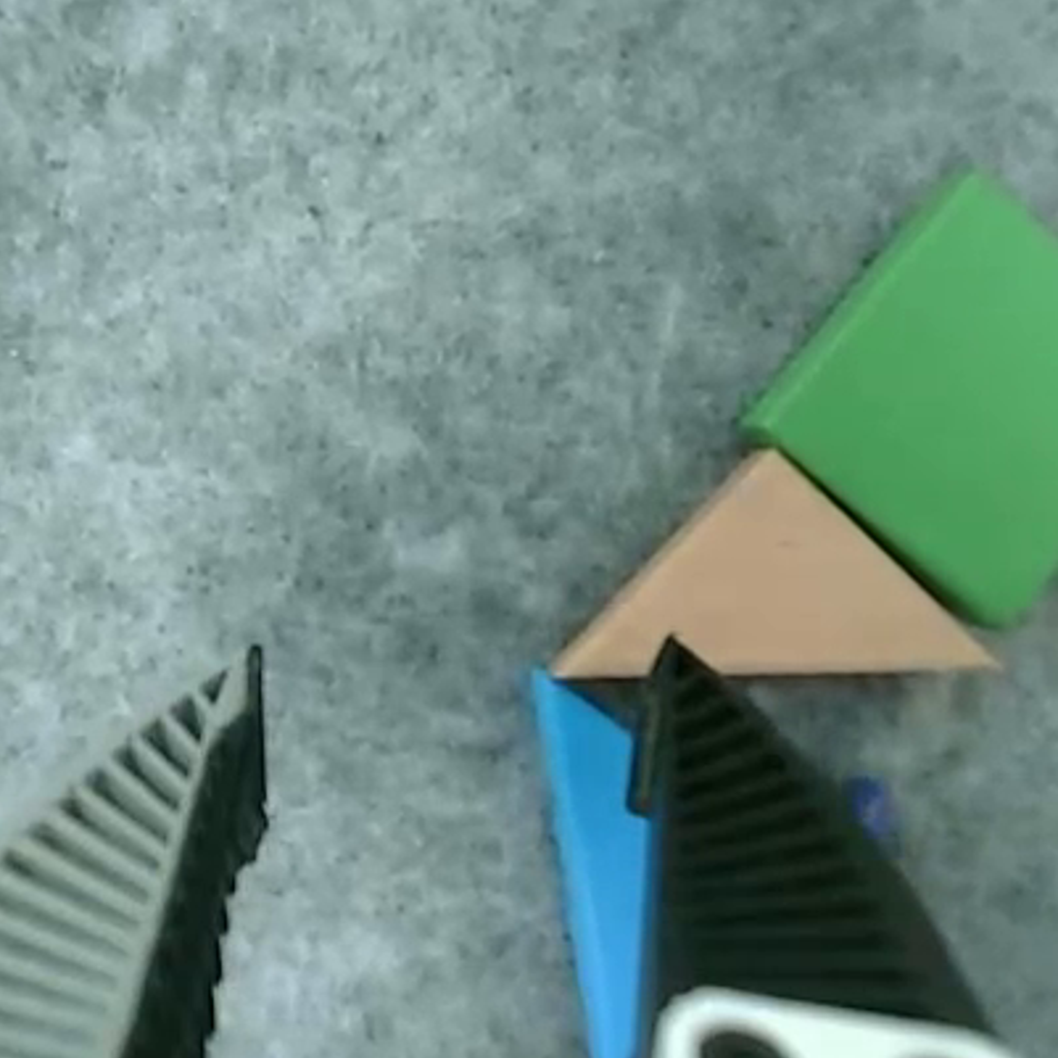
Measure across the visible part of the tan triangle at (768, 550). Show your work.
Physical span: about 2.4 cm
Edges: (767, 452), (771, 674)
Span in the image = sqrt((771 - 767)^2 + (674 - 452)^2) = 222 px
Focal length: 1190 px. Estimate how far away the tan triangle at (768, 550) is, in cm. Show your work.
Distance = focal length * physical span / span in the image = 1190 * 2.4 / 222 = 12.9 cm
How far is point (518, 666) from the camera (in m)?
0.137
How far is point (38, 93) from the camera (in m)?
0.134
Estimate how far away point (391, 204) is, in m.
0.134
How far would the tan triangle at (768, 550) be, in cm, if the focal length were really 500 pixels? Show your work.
Distance = focal length * physical span / span in the image = 500 * 2.4 / 222 = 5.4 cm
